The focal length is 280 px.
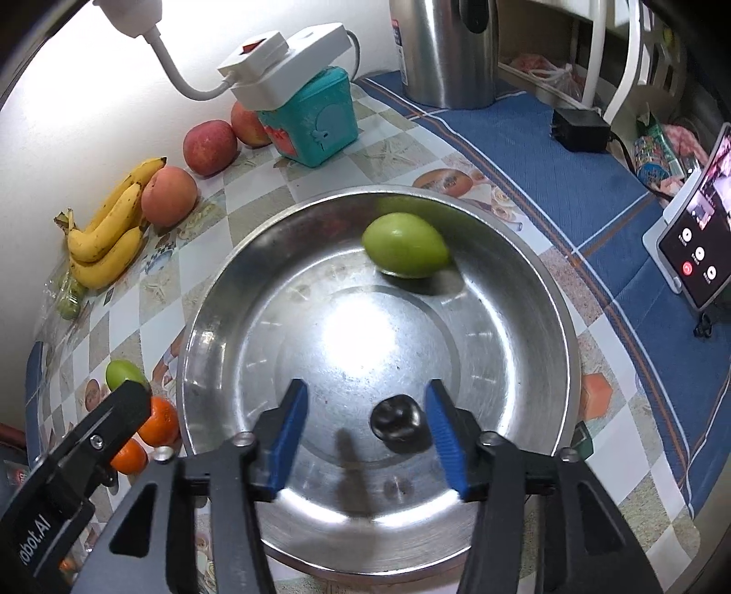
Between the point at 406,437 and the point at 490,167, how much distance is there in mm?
223

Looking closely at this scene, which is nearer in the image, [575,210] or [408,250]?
[408,250]

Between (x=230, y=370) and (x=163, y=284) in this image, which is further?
(x=163, y=284)

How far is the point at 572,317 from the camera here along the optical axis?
0.145 m

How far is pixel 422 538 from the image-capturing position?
10.7 centimetres

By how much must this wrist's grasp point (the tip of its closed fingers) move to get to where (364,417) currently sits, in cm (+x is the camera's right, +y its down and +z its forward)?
(-0.1, 2.2, 2.3)

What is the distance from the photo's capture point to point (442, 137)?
0.229 meters

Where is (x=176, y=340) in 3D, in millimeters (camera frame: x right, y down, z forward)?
(-161, 22, 200)

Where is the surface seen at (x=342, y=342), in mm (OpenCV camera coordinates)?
(-13, 17, 172)

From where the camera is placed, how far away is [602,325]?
0.452 ft

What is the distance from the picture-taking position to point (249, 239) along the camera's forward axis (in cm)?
17.7

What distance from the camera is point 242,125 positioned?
250 millimetres

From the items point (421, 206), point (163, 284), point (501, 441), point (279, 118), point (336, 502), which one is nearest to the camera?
point (501, 441)

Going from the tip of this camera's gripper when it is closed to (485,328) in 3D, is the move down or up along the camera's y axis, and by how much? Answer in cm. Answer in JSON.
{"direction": "up", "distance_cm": 2.8}

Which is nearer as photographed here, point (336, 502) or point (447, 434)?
point (447, 434)

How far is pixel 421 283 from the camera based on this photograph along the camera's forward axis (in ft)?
0.576

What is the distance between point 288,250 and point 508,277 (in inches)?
5.71

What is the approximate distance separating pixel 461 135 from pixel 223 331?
0.279 meters

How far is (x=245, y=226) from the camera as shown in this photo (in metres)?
0.228

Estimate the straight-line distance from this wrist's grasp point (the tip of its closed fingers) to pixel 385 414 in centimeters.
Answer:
1.6

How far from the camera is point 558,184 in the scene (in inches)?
7.34

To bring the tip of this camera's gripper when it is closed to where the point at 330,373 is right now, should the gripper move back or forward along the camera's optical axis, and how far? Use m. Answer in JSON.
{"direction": "forward", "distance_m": 0.037}

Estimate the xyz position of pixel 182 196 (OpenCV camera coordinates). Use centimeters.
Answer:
(-19.7, -12.7, 23.7)

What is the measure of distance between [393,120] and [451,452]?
31.4 cm

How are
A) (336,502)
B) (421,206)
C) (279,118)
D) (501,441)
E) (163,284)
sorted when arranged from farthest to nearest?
1. (163,284)
2. (279,118)
3. (421,206)
4. (336,502)
5. (501,441)

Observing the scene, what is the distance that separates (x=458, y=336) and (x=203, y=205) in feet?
0.955

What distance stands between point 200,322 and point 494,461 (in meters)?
0.180
